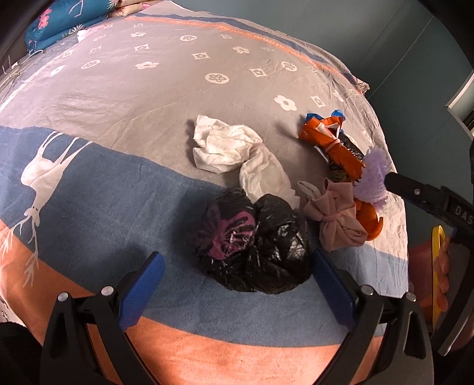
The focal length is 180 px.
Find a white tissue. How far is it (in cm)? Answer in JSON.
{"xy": [226, 146], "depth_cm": 17.4}
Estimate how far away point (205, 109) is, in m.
0.224
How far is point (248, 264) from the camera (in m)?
0.106
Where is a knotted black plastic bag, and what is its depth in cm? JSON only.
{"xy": [260, 254], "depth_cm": 10.5}
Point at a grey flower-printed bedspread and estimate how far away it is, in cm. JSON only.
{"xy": [102, 185], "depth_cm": 13.4}
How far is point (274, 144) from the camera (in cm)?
22.7
